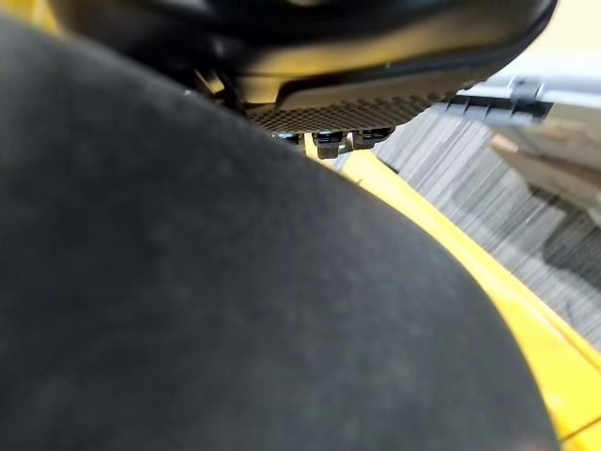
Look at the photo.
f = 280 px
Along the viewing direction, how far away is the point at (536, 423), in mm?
68
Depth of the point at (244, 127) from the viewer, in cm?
5.2
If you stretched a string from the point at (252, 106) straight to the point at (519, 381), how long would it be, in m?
0.093
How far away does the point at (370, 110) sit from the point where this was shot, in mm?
72
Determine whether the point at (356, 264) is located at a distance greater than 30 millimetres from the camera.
Yes.
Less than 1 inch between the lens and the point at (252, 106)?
No.
